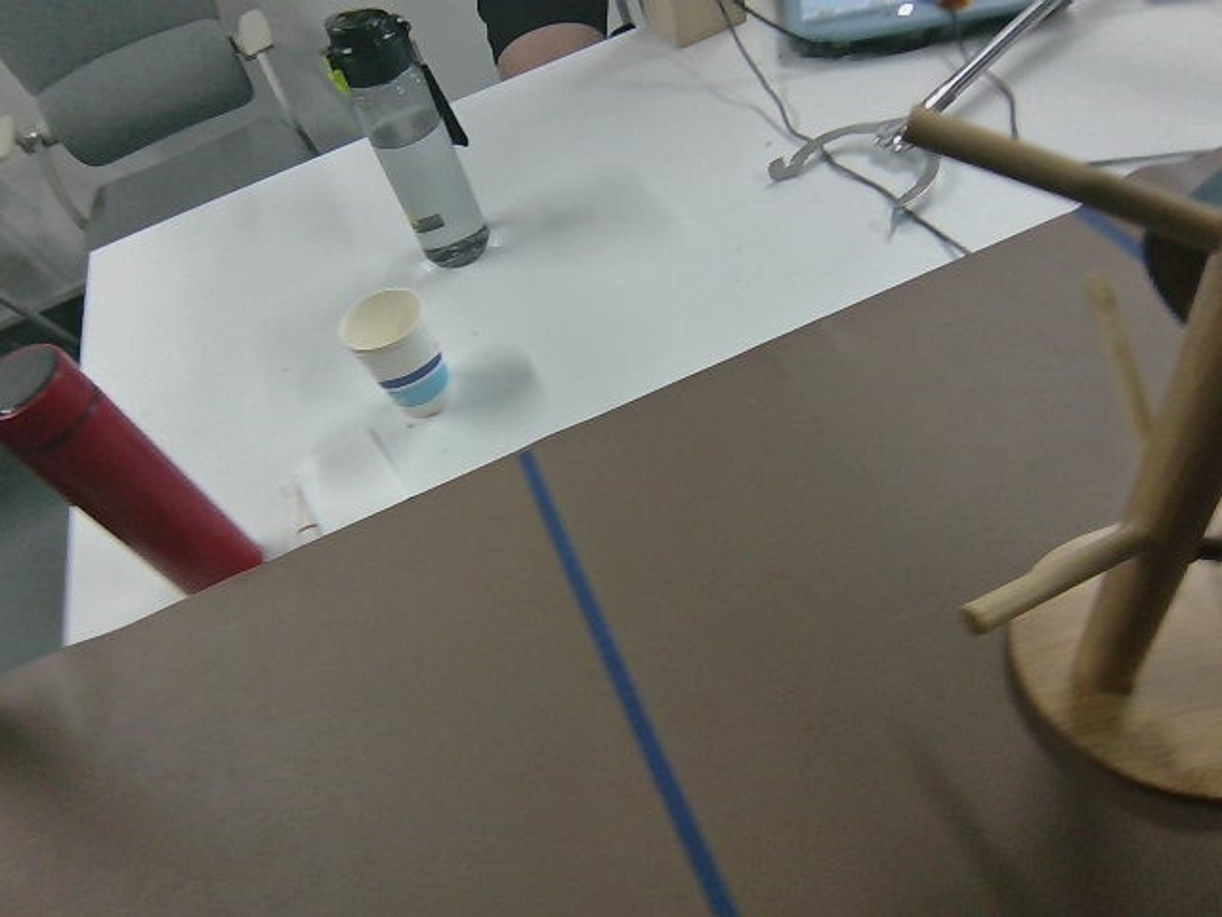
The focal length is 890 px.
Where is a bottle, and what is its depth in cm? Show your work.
Position in the image: (417, 142)
Edge pixels: (375, 151), (444, 118)
Span in the image = sqrt((444 - 375)^2 + (151 - 118)^2) = 76 px
Actual span: about 6.7 cm
Depth = focal length * actual span / span in the image = 890 * 6.7 / 76 = 78.5 cm
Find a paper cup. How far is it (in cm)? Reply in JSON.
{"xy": [398, 346], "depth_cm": 70.1}
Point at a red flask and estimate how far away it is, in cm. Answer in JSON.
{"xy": [107, 469], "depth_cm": 54.7}
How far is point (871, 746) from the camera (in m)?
0.397
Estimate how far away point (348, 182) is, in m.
1.025
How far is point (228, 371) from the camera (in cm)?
85.1
